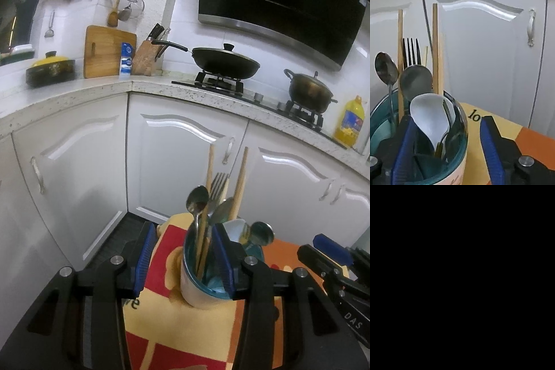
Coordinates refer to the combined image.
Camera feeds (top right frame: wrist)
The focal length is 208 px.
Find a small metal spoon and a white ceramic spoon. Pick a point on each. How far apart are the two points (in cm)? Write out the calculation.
Small metal spoon: pixel (385, 68), depth: about 23.8 cm
White ceramic spoon: pixel (430, 117), depth: about 24.1 cm
Offset in the image plane: about 7.8 cm
Depth offset = 24.1 - 23.8 = 0.3 cm
Distance = sqrt(offset in the image plane^2 + depth offset^2) = sqrt(7.8^2 + 0.3^2) = 7.8 cm
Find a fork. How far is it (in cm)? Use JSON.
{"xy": [411, 51], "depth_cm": 24.4}
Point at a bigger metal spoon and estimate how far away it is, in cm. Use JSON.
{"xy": [416, 80], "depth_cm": 24.0}
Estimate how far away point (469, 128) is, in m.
0.37
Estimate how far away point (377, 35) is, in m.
0.65
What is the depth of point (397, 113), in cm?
25.6
